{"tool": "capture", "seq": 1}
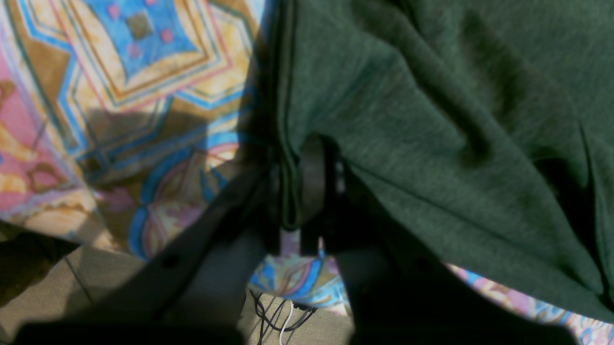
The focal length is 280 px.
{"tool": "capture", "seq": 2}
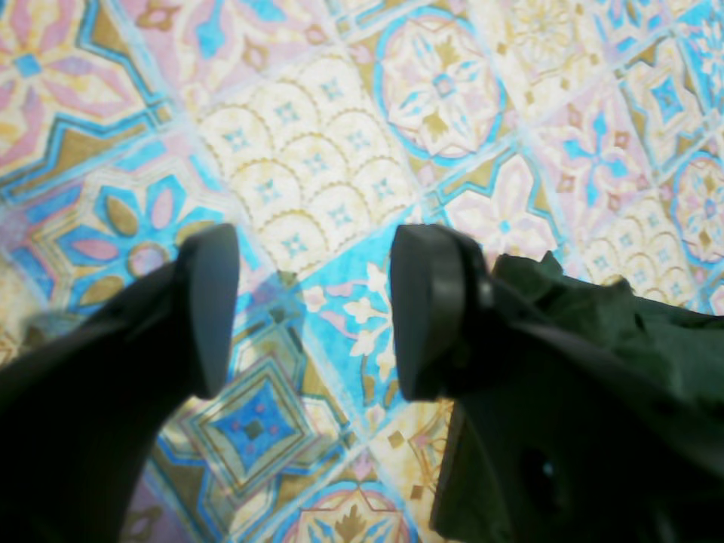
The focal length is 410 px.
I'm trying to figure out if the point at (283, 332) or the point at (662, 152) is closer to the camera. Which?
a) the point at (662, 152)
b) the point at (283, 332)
b
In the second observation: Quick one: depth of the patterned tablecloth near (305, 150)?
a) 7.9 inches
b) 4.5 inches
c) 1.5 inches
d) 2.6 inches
a
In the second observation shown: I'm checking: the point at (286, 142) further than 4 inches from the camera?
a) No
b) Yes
b
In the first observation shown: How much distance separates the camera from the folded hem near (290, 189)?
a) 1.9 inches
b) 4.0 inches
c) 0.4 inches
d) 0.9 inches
b
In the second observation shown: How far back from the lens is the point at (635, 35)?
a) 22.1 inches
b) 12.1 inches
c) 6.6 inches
b
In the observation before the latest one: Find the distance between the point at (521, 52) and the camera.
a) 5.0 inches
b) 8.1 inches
a
